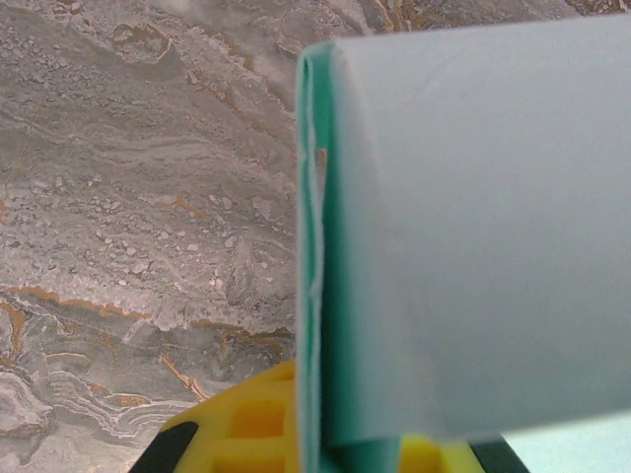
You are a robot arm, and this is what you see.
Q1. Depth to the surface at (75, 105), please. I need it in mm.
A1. 154

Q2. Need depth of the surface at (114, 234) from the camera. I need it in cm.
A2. 15.8

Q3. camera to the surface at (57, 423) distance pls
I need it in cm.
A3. 15.4

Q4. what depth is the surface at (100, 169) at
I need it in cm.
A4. 15.6

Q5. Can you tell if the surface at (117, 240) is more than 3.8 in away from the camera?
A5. yes

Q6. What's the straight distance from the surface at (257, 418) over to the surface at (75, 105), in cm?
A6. 14.8

